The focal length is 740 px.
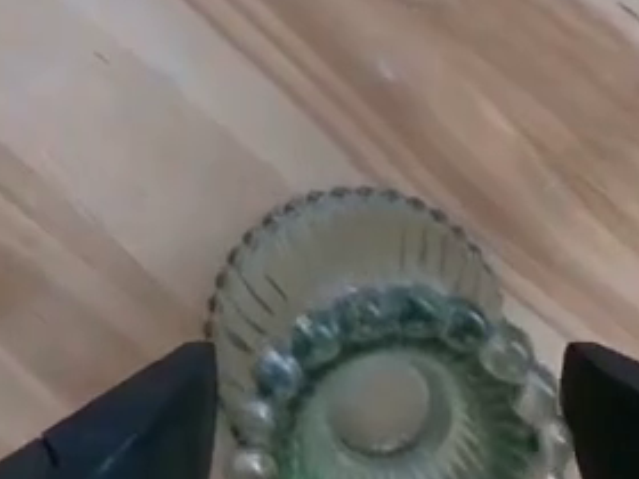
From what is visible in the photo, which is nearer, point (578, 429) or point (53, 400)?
point (578, 429)

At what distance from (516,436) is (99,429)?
6.3 cm

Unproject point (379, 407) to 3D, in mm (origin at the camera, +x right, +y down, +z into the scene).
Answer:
(10, 28, 121)

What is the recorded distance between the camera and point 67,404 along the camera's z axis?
171mm

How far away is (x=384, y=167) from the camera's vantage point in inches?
6.74

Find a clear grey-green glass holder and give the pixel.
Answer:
(377,404)

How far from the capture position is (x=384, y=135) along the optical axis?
0.561ft

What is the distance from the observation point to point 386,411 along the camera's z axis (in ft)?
0.397

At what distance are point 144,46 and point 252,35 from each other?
25 mm

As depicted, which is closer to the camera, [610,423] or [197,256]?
[610,423]

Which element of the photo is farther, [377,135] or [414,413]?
[377,135]

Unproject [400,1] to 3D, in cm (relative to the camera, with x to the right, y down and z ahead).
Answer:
(1.9, -5.5, 17.1)

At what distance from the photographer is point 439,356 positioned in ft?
0.361

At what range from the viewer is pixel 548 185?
0.563 ft

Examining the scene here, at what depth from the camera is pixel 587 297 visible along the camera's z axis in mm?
172

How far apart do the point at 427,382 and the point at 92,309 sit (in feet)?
0.288

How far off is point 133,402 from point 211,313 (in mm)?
83

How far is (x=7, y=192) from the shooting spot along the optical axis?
0.559 ft
